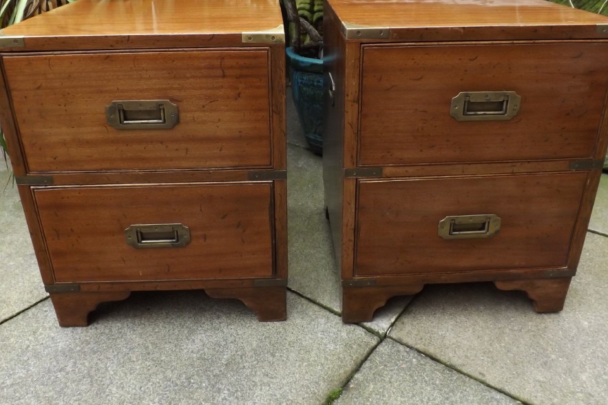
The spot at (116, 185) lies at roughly 1065 millimeters from the camera.
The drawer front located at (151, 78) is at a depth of 1000 millimeters.
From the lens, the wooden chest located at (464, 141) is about 1058 millimeters away.
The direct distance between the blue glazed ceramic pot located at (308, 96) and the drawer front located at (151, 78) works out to 764 millimeters.
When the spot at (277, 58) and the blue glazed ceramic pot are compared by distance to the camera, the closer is the spot at (277, 58).
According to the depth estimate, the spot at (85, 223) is 1089 millimeters from the camera.
